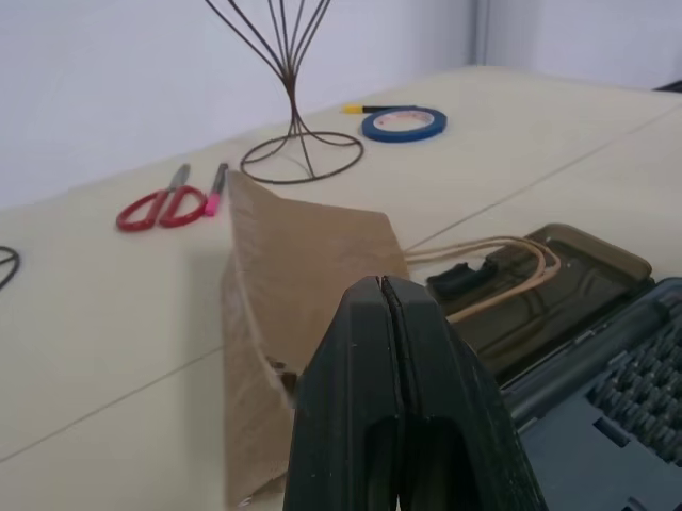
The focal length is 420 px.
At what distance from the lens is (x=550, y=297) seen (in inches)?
10.81

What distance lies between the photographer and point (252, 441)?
0.213 m

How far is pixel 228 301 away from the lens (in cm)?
31.5

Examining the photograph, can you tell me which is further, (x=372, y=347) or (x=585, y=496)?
(x=585, y=496)

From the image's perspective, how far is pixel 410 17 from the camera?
761 millimetres

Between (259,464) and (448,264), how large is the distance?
0.657 feet

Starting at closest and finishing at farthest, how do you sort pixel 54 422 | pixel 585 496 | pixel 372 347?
pixel 372 347, pixel 585 496, pixel 54 422

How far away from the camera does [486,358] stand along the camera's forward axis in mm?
241

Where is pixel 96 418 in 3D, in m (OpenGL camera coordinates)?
(-0.144, -0.094, -0.246)

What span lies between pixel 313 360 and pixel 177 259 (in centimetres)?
33.7

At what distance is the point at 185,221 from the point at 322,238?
0.196 meters

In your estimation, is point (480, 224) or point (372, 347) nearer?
point (372, 347)

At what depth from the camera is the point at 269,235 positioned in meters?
0.257

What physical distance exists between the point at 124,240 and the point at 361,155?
28.6 cm

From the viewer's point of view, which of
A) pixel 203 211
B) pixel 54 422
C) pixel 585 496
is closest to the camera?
pixel 585 496

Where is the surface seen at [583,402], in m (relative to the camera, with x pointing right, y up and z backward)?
(0.118, -0.070, -0.203)

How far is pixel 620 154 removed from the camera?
1.478ft

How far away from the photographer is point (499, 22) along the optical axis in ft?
2.873

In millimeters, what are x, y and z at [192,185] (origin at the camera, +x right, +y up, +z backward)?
(-178, 89, -507)

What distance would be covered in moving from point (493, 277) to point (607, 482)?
0.152m

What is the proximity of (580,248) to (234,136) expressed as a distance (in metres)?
0.492

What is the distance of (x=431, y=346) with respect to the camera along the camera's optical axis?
6.7 centimetres

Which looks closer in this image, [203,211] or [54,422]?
[54,422]
